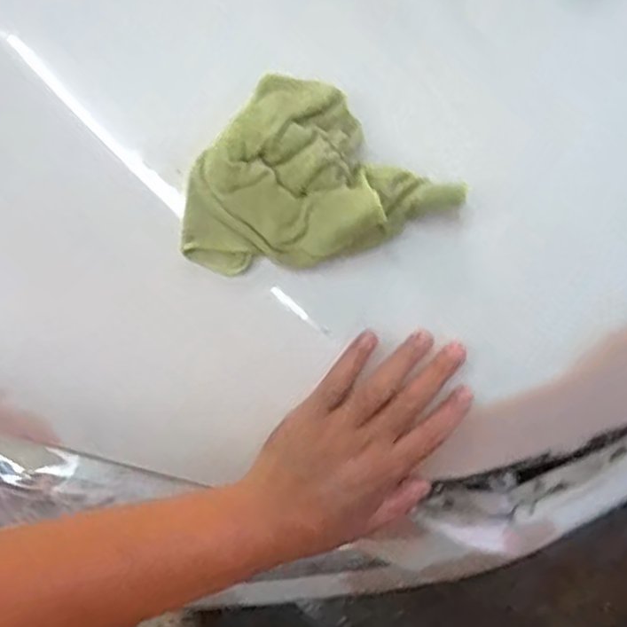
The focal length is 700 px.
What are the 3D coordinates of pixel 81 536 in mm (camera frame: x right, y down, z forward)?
(-123, 119, 373)

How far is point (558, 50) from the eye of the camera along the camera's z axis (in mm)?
498

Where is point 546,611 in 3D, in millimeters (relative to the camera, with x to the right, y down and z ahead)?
(460, 588, 1362)

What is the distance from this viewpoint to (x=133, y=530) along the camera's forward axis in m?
0.389

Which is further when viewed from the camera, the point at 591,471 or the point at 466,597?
the point at 466,597

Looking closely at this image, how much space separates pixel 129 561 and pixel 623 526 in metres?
1.267

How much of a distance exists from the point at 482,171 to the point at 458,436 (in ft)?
0.665

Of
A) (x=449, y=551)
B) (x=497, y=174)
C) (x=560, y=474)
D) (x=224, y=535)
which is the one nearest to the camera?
(x=224, y=535)

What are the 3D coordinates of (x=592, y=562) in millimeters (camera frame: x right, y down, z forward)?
(560, 500, 1382)

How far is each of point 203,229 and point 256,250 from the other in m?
0.037

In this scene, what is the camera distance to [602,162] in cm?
51.1

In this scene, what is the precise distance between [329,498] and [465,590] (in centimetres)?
99.3

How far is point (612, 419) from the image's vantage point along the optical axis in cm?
54.3

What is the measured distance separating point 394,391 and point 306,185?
0.489 ft

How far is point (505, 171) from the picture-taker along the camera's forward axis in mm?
529

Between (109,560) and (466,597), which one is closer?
(109,560)

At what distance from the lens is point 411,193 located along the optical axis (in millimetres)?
446

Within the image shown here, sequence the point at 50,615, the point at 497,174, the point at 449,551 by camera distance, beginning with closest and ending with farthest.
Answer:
the point at 50,615
the point at 497,174
the point at 449,551

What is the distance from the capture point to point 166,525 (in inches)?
15.77

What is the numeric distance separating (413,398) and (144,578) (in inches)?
7.92

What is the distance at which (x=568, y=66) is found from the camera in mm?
501

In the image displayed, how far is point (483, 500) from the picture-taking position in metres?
0.670

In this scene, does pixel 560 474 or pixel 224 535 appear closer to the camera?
pixel 224 535
